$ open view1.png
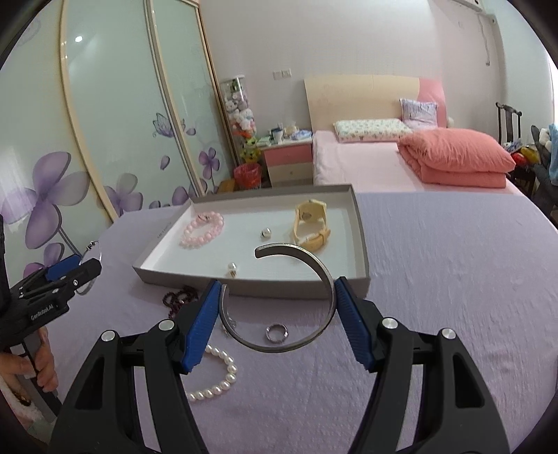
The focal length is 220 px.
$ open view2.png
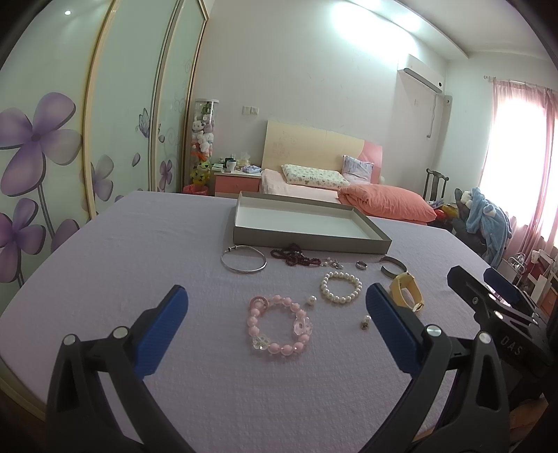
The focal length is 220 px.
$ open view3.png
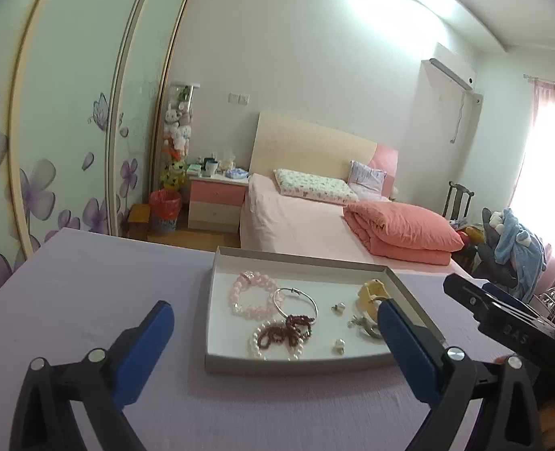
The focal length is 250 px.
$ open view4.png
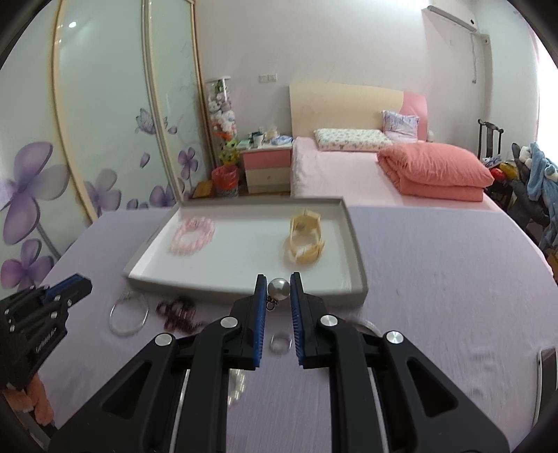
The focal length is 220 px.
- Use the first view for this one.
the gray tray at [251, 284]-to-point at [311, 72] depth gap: 144 cm
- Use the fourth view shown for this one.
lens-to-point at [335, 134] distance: 171 cm
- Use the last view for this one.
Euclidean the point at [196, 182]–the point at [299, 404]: 196 cm
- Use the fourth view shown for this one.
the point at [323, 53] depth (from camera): 154 cm
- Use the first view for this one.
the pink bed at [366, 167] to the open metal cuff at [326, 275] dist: 121 cm
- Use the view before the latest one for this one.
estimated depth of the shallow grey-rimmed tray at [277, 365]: 22 cm
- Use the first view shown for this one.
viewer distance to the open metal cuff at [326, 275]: 12 cm
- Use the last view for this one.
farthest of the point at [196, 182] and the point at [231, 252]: the point at [196, 182]
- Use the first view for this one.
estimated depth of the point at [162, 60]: 100 cm
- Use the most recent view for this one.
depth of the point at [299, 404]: 14 cm
